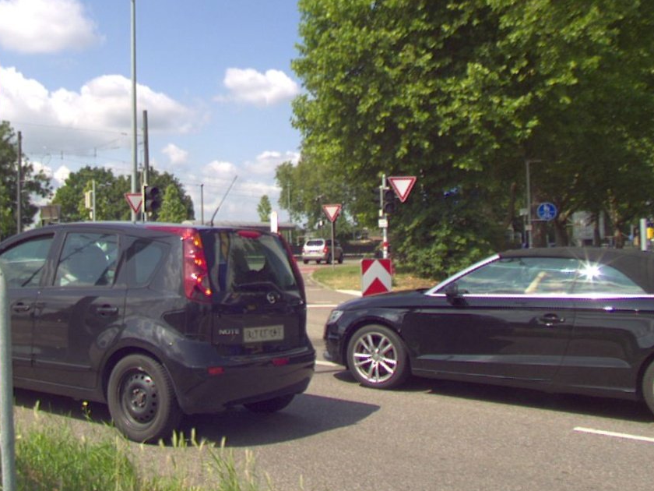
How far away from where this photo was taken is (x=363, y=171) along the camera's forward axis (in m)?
29.9

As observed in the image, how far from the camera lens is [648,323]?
6846mm

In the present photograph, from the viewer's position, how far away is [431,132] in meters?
27.2

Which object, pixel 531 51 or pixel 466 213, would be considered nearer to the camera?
pixel 531 51

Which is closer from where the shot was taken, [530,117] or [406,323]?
[406,323]

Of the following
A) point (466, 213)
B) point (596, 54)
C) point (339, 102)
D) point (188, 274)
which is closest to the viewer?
point (188, 274)

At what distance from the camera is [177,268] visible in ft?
16.6

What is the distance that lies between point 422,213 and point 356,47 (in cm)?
612

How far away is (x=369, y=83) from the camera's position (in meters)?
30.4

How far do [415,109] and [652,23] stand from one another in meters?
8.29

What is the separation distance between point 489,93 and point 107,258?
73.4 ft

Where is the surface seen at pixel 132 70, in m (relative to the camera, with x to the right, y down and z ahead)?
(-6.91, -6.09, 26.91)

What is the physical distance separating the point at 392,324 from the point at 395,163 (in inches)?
805

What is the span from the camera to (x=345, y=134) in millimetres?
27764

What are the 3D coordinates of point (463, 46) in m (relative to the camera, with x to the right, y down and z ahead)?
(4.41, -6.49, 27.20)

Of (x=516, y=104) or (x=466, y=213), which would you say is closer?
(x=516, y=104)

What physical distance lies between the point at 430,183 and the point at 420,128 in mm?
3461

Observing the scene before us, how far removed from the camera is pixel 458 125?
27900 millimetres

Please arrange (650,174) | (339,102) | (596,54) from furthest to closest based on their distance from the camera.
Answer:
(650,174) → (339,102) → (596,54)

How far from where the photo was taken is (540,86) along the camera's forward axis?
2658 centimetres

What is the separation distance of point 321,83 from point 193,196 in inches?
925

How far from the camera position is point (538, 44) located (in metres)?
25.2

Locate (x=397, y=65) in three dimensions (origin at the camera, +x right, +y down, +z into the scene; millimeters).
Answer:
(2225, -5778, 26381)
